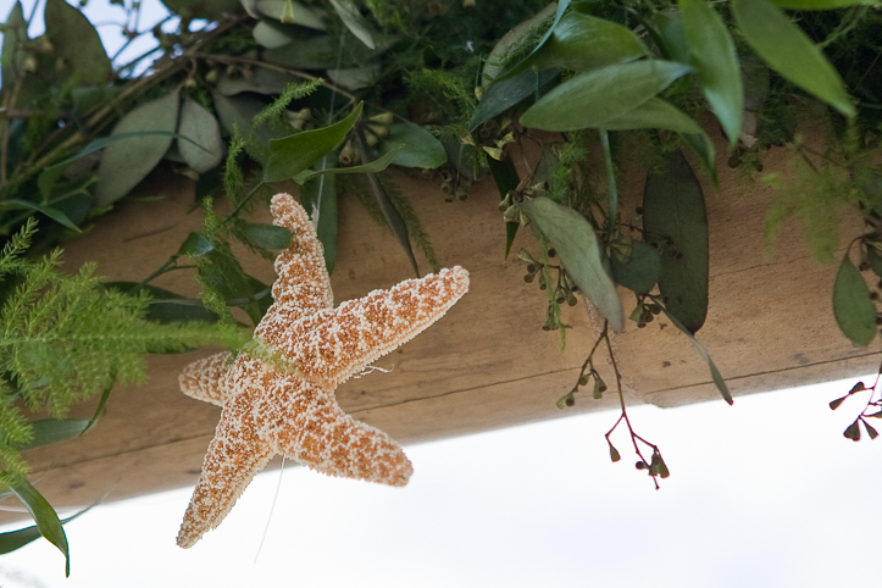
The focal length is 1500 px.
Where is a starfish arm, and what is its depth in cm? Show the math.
Position in the image: (370, 326)
Edges: (293, 362), (470, 278)
Size in pixels = √((470 - 293)² + (362 - 278)²) = 196 px
Real size ≈ 6.4 cm
Depth = focal length · real size / size in pixels = 1500 · 6.4 / 196 = 49.0 cm
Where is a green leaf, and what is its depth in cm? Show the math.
Position in the image: (678, 239)
Edges: (667, 154), (692, 334)
Size in pixels = √((692 - 667)² + (334 - 154)²) = 182 px
Real size ≈ 6.1 cm
Depth = focal length · real size / size in pixels = 1500 · 6.1 / 182 = 50.3 cm
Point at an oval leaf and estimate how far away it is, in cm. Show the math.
Position in the image: (602, 95)
Edges: (523, 122), (684, 66)
Size in pixels = √((684 - 523)² + (122 - 66)²) = 170 px
Real size ≈ 5.0 cm
Depth = focal length · real size / size in pixels = 1500 · 5.0 / 170 = 44.1 cm
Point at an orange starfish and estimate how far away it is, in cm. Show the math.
Position in the image: (308, 377)
Edges: (187, 544), (454, 267)
Size in pixels = √((454 - 187)² + (544 - 267)²) = 385 px
Real size ≈ 12.8 cm
Depth = focal length · real size / size in pixels = 1500 · 12.8 / 385 = 49.9 cm
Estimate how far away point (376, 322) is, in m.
0.487
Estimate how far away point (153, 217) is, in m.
0.593
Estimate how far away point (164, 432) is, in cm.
60.3
